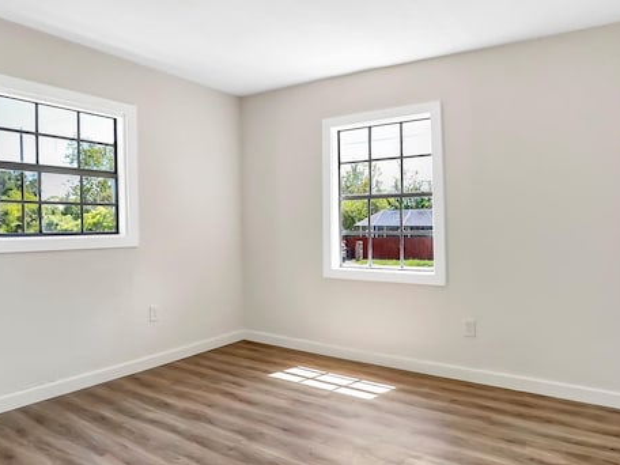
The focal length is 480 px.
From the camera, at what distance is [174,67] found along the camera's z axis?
414 centimetres

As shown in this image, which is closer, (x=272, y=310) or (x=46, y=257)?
(x=46, y=257)

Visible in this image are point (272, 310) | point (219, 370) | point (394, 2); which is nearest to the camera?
point (394, 2)

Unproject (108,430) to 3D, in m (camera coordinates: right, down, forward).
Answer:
(-1.23, 1.20, 2.92)

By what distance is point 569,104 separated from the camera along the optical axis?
11.0 feet

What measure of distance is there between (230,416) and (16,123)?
250cm

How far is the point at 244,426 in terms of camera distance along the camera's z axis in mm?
2970

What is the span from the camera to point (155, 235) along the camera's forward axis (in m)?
4.23

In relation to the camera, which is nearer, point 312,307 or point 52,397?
point 52,397

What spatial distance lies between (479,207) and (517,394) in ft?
4.60

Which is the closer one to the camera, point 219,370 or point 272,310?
point 219,370

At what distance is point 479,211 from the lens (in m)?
3.73

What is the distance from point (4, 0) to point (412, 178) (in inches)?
126

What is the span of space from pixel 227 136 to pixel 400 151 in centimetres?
185

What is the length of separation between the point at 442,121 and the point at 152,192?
2536 millimetres

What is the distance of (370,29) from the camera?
3.33m

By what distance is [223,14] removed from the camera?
309cm

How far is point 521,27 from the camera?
3.28 m

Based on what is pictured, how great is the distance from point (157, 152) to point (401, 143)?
7.13ft

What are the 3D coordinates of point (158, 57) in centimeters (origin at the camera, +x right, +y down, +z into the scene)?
(-125, -144, 391)

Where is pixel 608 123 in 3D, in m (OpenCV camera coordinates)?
(2.01, -0.74, 3.22)

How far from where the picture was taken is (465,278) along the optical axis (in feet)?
12.5

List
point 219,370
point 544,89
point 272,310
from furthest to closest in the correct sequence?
point 272,310
point 219,370
point 544,89
